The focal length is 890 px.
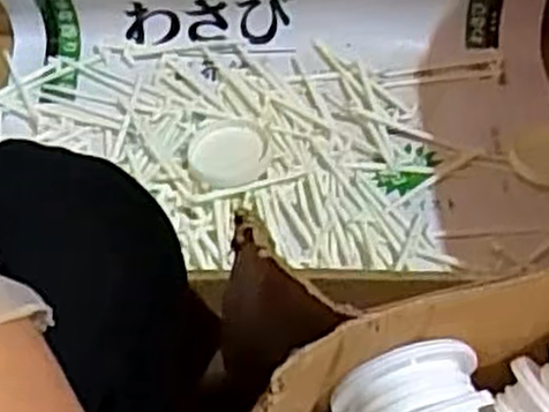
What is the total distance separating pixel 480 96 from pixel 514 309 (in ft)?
1.82

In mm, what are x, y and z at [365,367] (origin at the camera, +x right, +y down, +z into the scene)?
(43, 76, 420)

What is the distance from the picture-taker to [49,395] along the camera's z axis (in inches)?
10.59

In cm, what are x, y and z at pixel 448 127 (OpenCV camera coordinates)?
(18.0, -8.1, 91.6)

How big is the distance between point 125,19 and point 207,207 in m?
0.24

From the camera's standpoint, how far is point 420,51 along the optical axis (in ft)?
3.15

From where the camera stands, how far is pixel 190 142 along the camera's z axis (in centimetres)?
89.1

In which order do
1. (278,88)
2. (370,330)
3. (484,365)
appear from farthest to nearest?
(278,88) > (484,365) > (370,330)

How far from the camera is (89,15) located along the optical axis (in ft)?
3.06

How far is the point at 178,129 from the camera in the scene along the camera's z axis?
901mm

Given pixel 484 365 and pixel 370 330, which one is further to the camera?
pixel 484 365

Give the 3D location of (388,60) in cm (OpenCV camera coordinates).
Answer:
(12.5, -16.0, 97.1)

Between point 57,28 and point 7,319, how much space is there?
28.01 inches

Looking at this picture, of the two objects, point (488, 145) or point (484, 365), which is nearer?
point (484, 365)

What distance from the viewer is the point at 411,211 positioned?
33.97 inches

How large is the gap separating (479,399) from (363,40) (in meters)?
0.61

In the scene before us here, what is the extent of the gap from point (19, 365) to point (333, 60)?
72.7 centimetres

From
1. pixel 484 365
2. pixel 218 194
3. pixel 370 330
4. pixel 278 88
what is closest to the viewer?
pixel 370 330

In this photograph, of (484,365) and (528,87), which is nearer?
(484,365)

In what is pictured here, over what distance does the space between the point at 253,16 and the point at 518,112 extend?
0.30 metres

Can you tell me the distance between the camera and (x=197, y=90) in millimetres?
931

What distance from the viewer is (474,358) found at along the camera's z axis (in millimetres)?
432

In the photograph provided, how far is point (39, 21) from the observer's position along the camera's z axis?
0.92m
